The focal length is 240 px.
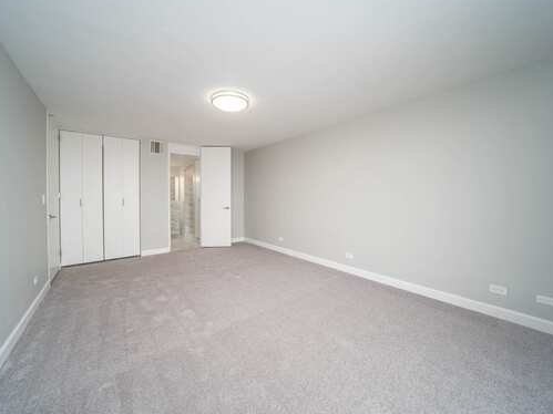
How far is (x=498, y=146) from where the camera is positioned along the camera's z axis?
2.45m

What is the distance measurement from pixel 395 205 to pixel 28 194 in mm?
4401

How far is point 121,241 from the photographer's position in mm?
5064

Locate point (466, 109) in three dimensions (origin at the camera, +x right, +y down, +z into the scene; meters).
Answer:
(2.20, -1.14, 2.65)

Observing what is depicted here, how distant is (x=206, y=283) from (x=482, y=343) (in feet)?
10.7

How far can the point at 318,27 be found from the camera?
5.77 feet

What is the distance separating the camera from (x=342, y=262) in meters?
4.16

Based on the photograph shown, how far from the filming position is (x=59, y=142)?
4.36 m

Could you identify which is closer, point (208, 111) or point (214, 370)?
point (214, 370)

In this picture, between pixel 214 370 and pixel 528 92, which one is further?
pixel 528 92

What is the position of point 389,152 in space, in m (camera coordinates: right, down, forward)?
(1.66, -0.81, 3.38)

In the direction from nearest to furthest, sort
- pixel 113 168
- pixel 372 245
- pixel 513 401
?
pixel 513 401, pixel 372 245, pixel 113 168

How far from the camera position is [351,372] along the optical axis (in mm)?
1767

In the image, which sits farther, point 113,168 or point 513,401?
point 113,168

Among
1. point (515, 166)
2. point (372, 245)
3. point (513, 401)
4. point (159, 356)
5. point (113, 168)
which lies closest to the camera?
point (513, 401)

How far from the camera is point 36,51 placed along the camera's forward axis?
2097 millimetres

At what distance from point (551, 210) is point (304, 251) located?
357cm

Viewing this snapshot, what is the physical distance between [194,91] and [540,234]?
396 centimetres

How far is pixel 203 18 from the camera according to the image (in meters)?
1.69

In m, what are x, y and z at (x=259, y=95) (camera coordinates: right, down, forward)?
(-0.20, -1.42, 2.96)

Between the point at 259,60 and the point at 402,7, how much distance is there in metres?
1.20

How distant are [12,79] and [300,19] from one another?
2.73m

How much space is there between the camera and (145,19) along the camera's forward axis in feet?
5.59
